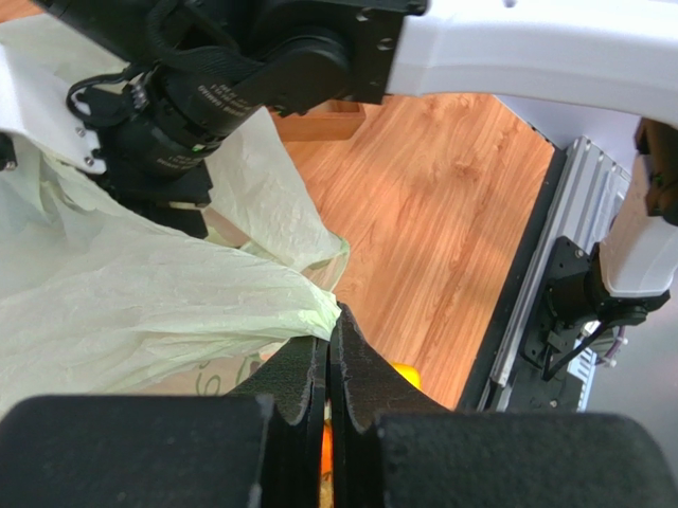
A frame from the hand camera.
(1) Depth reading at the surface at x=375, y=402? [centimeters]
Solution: ~7.5 cm.
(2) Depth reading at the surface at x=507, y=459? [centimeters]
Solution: ~3.1 cm.
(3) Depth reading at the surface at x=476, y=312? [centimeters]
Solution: ~55.9 cm.
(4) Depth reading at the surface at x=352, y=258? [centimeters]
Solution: ~51.4 cm.
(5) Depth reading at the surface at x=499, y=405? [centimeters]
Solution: ~52.9 cm.
